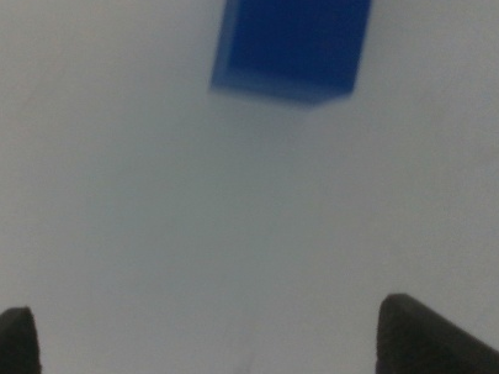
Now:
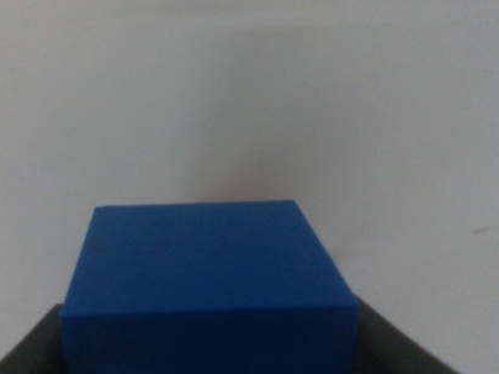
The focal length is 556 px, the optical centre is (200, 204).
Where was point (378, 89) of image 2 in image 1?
out of view
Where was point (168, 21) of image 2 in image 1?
out of view
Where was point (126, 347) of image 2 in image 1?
moved
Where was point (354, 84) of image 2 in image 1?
out of view
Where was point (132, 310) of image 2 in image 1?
moved
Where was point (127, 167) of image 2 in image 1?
out of view
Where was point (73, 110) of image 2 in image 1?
out of view
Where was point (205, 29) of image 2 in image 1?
out of view
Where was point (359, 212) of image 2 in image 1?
out of view
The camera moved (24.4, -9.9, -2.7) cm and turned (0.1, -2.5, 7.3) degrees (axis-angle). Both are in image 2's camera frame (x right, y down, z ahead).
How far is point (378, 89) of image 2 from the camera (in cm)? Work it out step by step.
Match in image 1: out of view, so can't triangulate
Depth by eye: about 28.8 cm
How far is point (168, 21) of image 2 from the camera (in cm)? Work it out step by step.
Match in image 1: out of view, so can't triangulate
Depth by eye: about 28.2 cm
